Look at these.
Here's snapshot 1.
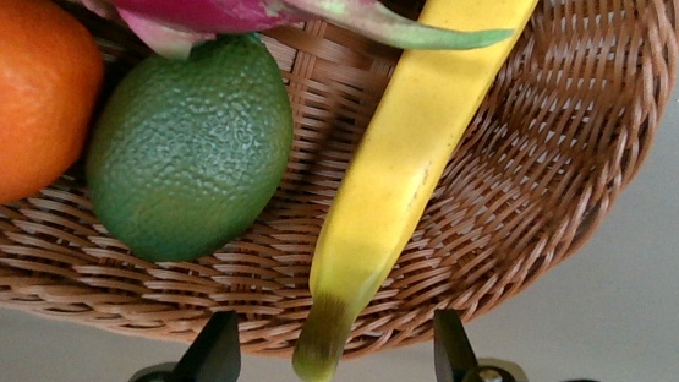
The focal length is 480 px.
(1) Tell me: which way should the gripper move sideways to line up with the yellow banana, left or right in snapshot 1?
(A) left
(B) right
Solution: (B)
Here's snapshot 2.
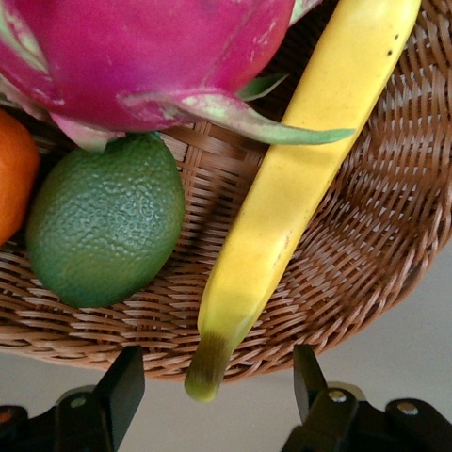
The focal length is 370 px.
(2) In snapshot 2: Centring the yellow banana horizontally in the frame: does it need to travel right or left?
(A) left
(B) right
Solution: (A)
